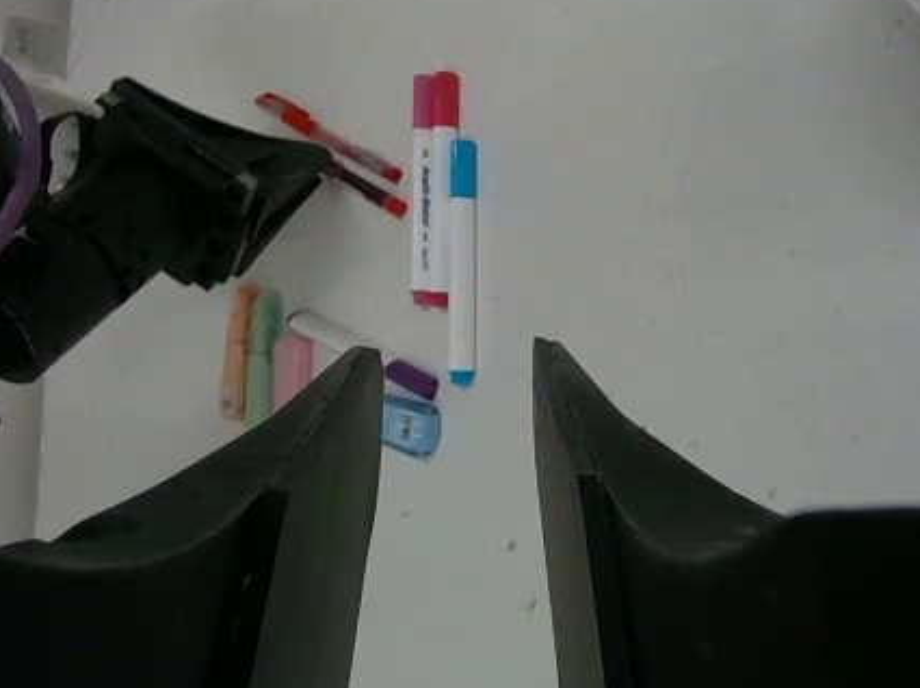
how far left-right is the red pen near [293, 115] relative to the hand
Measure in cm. 11.3cm left
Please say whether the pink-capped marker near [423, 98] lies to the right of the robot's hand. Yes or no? No
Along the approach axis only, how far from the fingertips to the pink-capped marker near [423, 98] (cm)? About 27.1cm
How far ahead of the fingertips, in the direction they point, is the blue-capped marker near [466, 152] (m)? About 0.235m
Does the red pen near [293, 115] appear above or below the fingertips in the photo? Above
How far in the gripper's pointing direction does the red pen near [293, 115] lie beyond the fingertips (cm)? About 32.4cm
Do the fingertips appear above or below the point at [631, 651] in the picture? Above
